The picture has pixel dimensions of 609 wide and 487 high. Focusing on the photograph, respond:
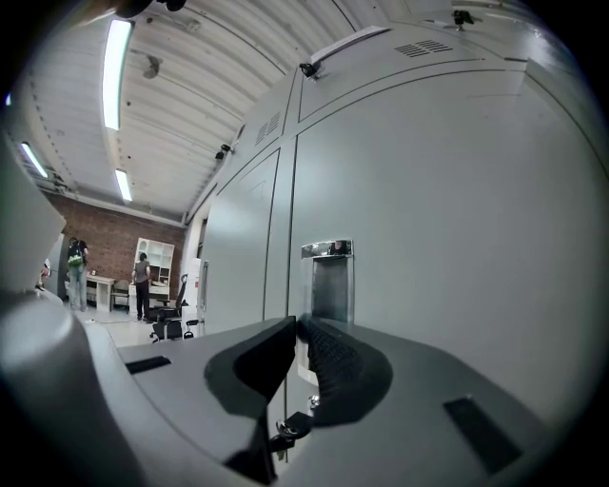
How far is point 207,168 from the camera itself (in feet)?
6.604

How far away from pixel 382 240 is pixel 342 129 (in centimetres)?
11.1

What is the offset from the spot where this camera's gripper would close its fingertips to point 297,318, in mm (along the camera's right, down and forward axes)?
(1, 8, 4)

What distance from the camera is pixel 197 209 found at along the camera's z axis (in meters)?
2.927

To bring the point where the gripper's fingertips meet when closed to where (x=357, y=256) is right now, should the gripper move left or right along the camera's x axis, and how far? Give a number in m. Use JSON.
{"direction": "right", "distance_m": 0.039}

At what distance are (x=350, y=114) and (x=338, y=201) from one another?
0.323 feet

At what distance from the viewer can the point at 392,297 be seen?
2.62 inches

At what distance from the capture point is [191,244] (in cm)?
291.1

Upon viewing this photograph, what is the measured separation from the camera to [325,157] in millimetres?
117

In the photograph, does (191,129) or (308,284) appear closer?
(308,284)

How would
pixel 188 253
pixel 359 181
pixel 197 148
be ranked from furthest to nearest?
1. pixel 188 253
2. pixel 197 148
3. pixel 359 181

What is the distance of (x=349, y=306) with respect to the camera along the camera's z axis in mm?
93

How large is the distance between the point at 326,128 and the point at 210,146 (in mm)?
2389

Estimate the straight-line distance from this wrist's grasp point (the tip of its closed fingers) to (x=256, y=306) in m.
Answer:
0.052

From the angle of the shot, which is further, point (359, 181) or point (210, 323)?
point (210, 323)

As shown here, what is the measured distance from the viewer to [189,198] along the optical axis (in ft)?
9.141

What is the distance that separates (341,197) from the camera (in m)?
0.099

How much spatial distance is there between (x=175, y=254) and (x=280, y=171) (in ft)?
15.199

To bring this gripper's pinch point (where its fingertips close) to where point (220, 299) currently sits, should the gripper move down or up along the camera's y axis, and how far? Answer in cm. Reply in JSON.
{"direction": "down", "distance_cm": 3.2}

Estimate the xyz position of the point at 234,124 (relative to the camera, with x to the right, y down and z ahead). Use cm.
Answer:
(-85.0, -146.5, 133.7)

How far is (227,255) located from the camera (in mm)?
203

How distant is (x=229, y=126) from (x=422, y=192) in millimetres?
2162

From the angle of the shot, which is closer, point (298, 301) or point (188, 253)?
point (298, 301)

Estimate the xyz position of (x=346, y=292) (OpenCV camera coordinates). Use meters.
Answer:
(0.030, 0.034, 0.097)

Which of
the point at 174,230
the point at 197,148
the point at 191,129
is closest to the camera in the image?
the point at 191,129

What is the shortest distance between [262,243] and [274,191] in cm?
6.1

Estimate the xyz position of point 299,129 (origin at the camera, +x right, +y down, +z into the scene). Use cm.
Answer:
(-0.7, -14.8, 15.6)
